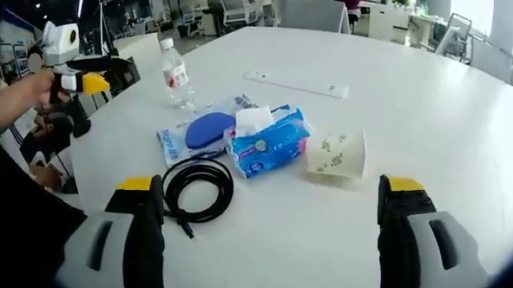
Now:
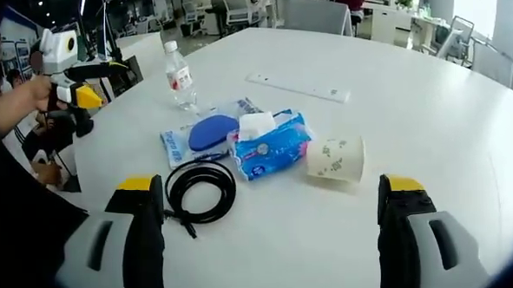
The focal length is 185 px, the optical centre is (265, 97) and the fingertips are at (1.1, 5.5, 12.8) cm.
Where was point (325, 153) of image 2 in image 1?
[325, 149]
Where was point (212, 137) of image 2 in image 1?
[209, 134]
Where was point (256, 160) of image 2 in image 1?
[254, 156]
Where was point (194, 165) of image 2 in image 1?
[191, 163]
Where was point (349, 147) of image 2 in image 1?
[349, 141]
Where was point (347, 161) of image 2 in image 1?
[348, 156]
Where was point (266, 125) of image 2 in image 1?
[264, 120]
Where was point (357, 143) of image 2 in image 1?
[357, 137]
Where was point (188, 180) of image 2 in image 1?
[185, 179]
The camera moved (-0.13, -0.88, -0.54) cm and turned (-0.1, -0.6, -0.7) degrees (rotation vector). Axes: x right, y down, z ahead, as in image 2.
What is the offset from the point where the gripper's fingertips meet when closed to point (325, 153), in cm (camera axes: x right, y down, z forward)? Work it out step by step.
Same point in image 1: (325, 149)
Lens distortion: small
Corrected for the turn = (325, 149) rotated by (0.1, 0.6, 0.7) degrees = (326, 150)
Parallax in y = 150 - 153 = -3 px, too small to triangulate
Estimated depth ≈ 24.4 cm
Right of the camera ≈ 8.5 cm
Down from the camera ≈ 8.1 cm
Offset = (right, down, depth) - fingertips = (8.5, 8.1, 24.4) - (1.1, 5.5, 12.8) = (7.4, 2.6, 11.6) cm
Between the fingers? no
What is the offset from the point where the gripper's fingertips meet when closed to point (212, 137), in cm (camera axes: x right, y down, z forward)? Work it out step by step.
Same point in image 1: (209, 134)
Lens distortion: small
Corrected for the turn = (209, 134) rotated by (0.1, 0.6, 0.7) degrees = (211, 133)
Parallax in y = 133 - 137 = -4 px, too small to triangulate
Estimated depth ≈ 35.5 cm
Right of the camera ≈ -10.8 cm
Down from the camera ≈ 8.2 cm
Offset = (right, down, depth) - fingertips = (-10.8, 8.2, 35.5) - (1.1, 5.5, 12.8) = (-11.9, 2.7, 22.7) cm
Between the fingers? no
